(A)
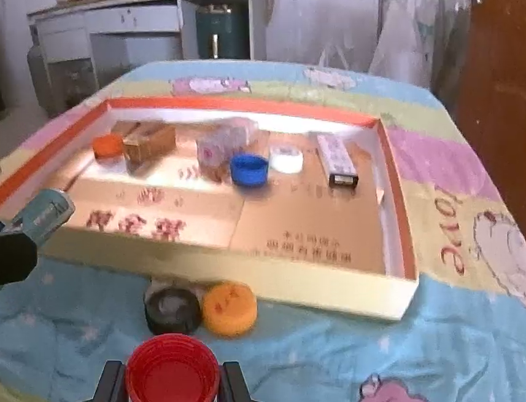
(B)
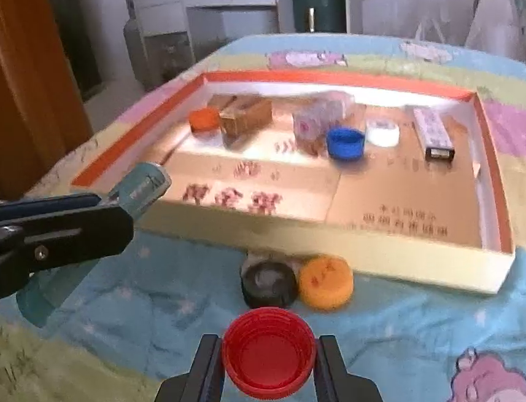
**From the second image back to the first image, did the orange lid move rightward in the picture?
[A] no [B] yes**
A

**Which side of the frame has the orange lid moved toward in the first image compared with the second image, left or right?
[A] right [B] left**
B

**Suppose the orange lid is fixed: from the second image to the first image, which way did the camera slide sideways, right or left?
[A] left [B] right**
B

